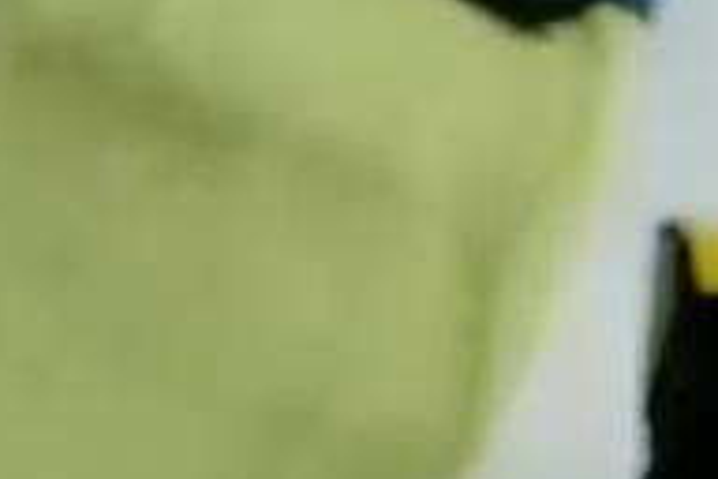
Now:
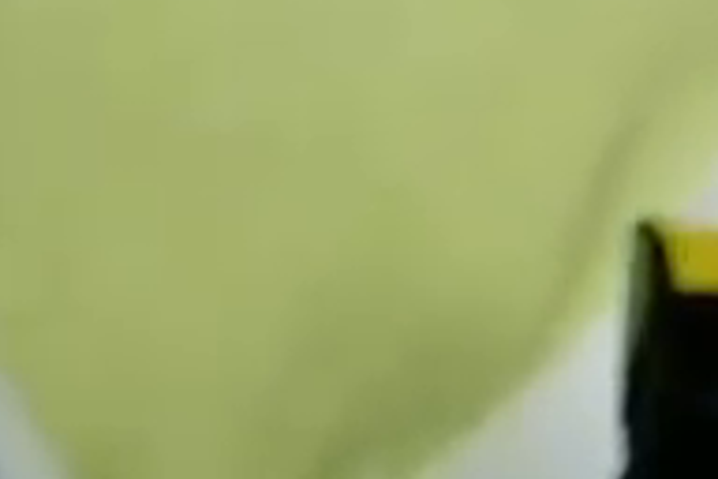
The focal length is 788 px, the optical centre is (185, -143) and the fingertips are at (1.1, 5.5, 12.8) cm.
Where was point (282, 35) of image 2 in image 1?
[146, 237]
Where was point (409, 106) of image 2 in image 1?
[277, 274]
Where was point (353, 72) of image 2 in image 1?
[218, 256]
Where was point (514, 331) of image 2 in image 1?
[435, 439]
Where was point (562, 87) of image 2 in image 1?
[414, 222]
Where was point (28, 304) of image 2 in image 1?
out of view
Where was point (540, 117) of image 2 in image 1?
[401, 254]
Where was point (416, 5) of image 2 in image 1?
[260, 181]
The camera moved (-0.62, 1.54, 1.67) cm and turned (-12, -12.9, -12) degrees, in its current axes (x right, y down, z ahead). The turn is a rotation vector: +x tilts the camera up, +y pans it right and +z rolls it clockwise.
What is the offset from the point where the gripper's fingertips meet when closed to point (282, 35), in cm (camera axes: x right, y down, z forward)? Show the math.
Same point in image 1: (146, 237)
Lens distortion: too large to triangulate
Depth by eye ≈ 19.4 cm
Right of the camera = (x - centre x) · depth / focal length = (282 - 185) · 19.4 / 788 = 2.4 cm
Down from the camera = (y - centre y) · depth / focal length = (35 - (-143)) · 19.4 / 788 = 4.4 cm
From the fingertips = (right, down, depth) - fingertips = (2.4, 4.4, 19.4) - (1.1, 5.5, 12.8) = (1.3, -1.1, 6.6) cm
Between the fingers? no
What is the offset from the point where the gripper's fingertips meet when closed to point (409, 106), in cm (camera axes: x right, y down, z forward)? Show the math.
Same point in image 1: (277, 274)
Lens distortion: too large to triangulate
Depth by eye ≈ 17.5 cm
Right of the camera ≈ 5.3 cm
Down from the camera ≈ 5.9 cm
From the fingertips = (right, down, depth) - fingertips = (5.3, 5.9, 17.5) - (1.1, 5.5, 12.8) = (4.2, 0.4, 4.7) cm
Between the fingers? no
